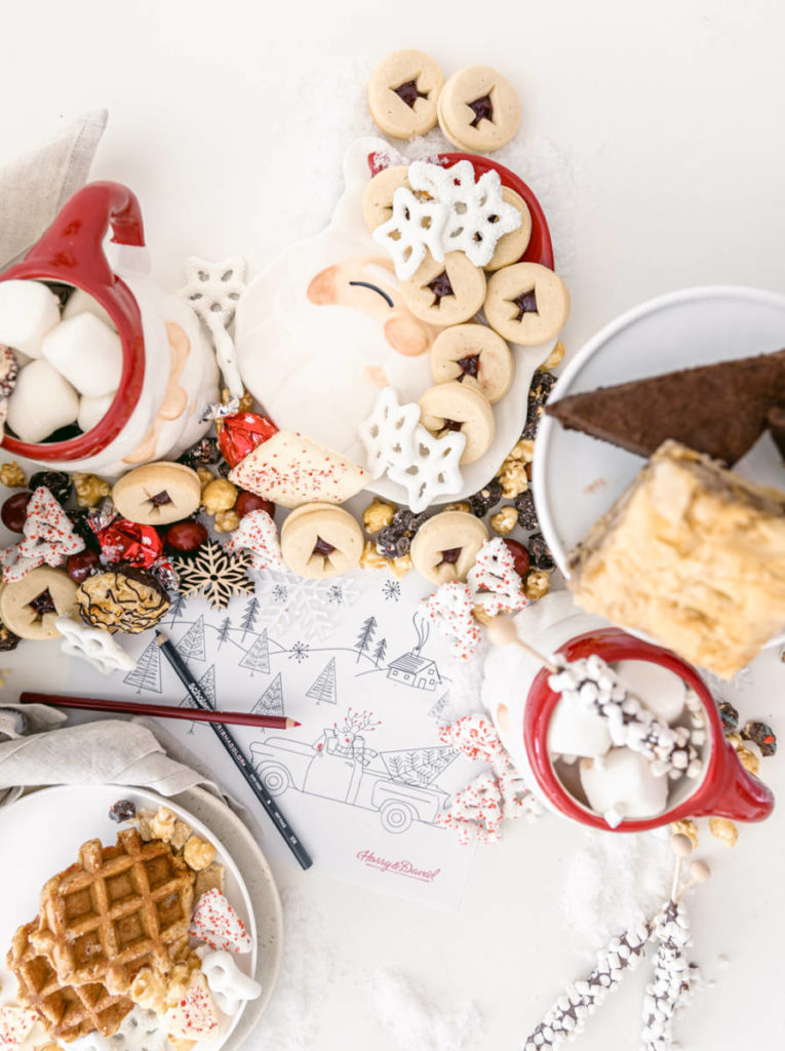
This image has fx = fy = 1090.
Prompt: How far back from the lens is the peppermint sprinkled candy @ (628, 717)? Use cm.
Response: 55.4 centimeters

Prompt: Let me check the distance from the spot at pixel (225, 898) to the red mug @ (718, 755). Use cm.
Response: 30.5 centimeters

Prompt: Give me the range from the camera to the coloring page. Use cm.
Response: 68.8 centimeters

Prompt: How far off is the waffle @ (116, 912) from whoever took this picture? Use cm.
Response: 63.1 centimeters

